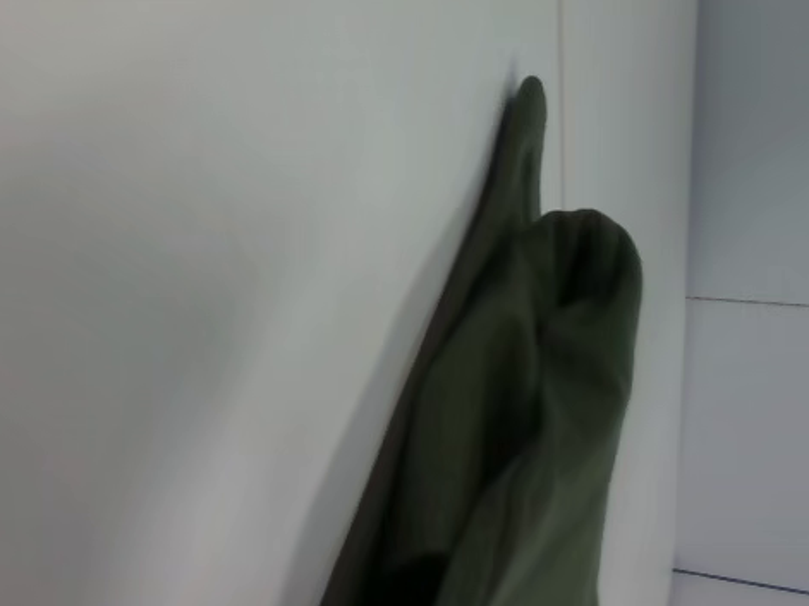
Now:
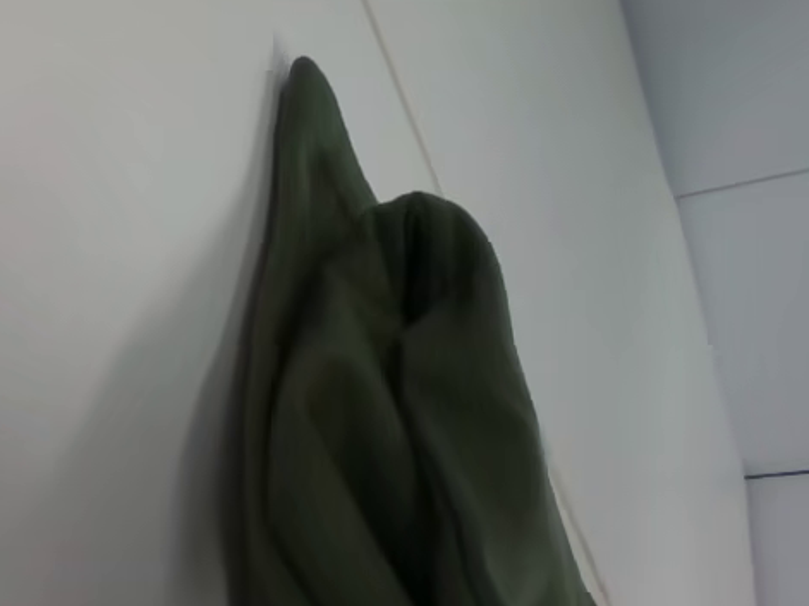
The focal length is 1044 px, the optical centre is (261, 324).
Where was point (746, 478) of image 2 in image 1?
[674, 569]
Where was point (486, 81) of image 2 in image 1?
[608, 143]
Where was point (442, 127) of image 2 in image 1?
[578, 169]
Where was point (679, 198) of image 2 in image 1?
[688, 298]
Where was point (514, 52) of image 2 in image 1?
[627, 125]
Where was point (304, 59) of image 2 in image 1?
[533, 78]
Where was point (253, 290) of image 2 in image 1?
[465, 247]
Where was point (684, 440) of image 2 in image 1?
[644, 513]
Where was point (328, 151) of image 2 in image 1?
[531, 158]
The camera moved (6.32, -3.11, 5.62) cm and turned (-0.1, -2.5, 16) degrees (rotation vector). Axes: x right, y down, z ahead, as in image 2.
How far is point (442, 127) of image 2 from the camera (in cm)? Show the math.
In image 1: (578, 169)
Lens distortion: small
With the camera's turn undone = (578, 169) rotated by (0.1, 2.5, -16) degrees = (572, 76)
Parallax in x = 572 − 442 = 130 px
Pixels from centre = 572 − 261 = 311 px
Depth = (focal length × move right − pixels from centre × move ahead) ÷ parallax = (1044 × 6.32 − 311 × 5.62) ÷ 130 = (6598.08 − 1747.82) ÷ 130 = 4850.26 ÷ 130 = 37.3 cm
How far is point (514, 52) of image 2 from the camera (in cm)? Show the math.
In image 1: (627, 125)
Lens distortion: small
With the camera's turn undone = (627, 125) rotated by (0.1, 2.5, -16) degrees = (608, 19)
Parallax in x = 608 − 514 = 94 px
Pixels from centre = 608 − 261 = 347 px
Depth = (focal length × move right − pixels from centre × move ahead) ÷ parallax = (1044 × 6.32 − 347 × 5.62) ÷ 94 = (6598.08 − 1950.14) ÷ 94 = 4647.94 ÷ 94 = 49.4 cm
